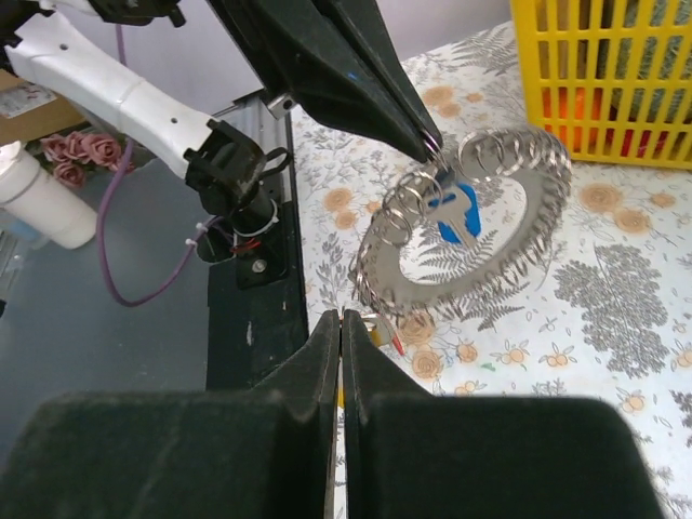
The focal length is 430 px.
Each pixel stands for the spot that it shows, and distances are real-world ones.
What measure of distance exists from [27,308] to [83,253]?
116mm

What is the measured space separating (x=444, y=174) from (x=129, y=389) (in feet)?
1.551

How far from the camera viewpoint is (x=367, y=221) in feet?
1.733

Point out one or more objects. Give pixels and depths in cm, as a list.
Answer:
- blue key [452, 211]: 21.3 cm

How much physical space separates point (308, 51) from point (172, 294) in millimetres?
463

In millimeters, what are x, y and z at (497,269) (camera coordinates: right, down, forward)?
(92, 3, 258)

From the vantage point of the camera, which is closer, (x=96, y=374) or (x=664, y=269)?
(x=664, y=269)

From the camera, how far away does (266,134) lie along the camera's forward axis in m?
0.697

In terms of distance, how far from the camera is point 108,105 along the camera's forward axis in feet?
1.401

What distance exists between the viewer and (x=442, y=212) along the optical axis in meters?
0.214

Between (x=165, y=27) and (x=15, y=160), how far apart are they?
0.972 ft

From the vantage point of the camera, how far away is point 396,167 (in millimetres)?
563

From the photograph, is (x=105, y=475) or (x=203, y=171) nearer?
(x=105, y=475)

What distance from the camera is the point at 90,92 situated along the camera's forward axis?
1.382 ft

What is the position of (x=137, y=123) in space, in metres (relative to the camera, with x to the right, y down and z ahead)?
(-0.216, -0.146, 0.437)

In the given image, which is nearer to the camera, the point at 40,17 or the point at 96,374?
the point at 40,17

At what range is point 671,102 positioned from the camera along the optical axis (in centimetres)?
36.5

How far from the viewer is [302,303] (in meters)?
0.495
